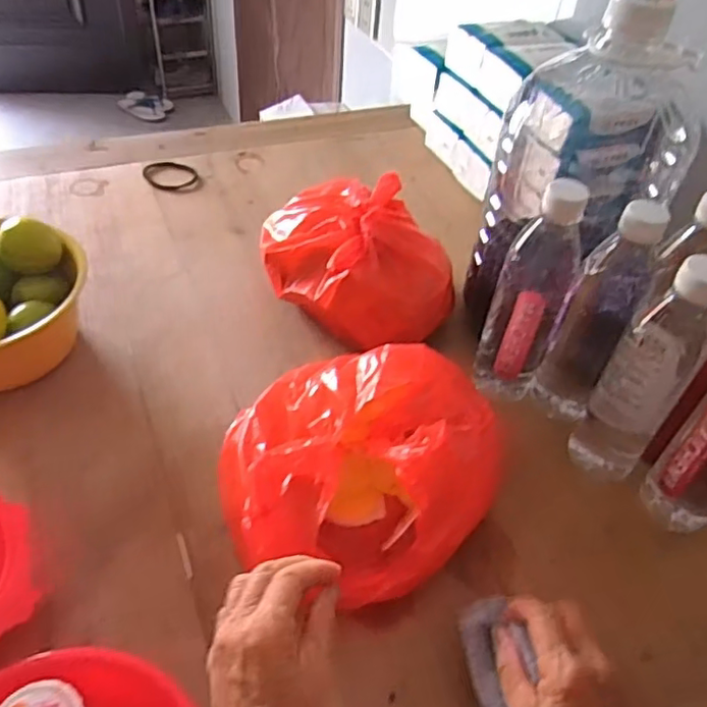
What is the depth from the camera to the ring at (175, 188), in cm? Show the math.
Edge pixels: (142, 175), (202, 179)
Physical size parallel to the image plane: about 8.1 cm
Size in pixels = sqrt((202 - 142)^2 + (179 - 175)^2) = 60 px
Focal length: about 630 px
Distance from the camera = focal length * physical size / size in pixels = 630 * 8.1 / 60 = 85.0 cm
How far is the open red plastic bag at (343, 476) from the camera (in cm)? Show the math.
Edge pixels: (219, 472), (499, 472)
Physical size parallel to the image plane: about 22.5 cm
Size in pixels = 499 - 219 = 280 px
Distance from the camera = focal length * physical size / size in pixels = 630 * 22.5 / 280 = 50.6 cm
